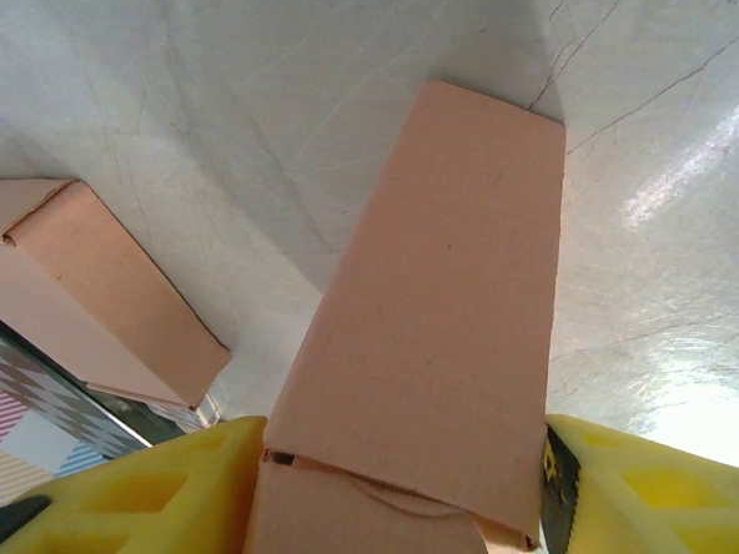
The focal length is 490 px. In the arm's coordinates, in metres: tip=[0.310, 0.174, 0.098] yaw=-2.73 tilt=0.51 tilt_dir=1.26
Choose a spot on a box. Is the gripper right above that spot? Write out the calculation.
Box: pixel (450, 306)
Where the gripper would land: (500, 169)
Offset right in the picture ≈ 0.002 m
Offset up in the picture ≈ 0.020 m, after correcting for the viewing angle (in raw pixels, the point is below the landing spot)
Picture right, in the arm's axes = (cos(yaw), sin(yaw)) = (cos(-2.73), sin(-2.73)) = (-0.916, -0.400)
Picture up, in the arm's axes = (-sin(yaw), cos(yaw)) = (0.400, -0.916)
Move = offset right × picture right + offset up × picture up = 0.002 × (-0.916, -0.400) + 0.020 × (0.400, -0.916) = (0.006, -0.019) m
New position = tip + move = (0.310, 0.174) + (0.006, -0.019) = (0.316, 0.155) m
Length of the move = √(0.006² + (-0.019)²) = 0.01992 m
Lined up (within 0.02 m)? 0.01992 < 0.02, so yes
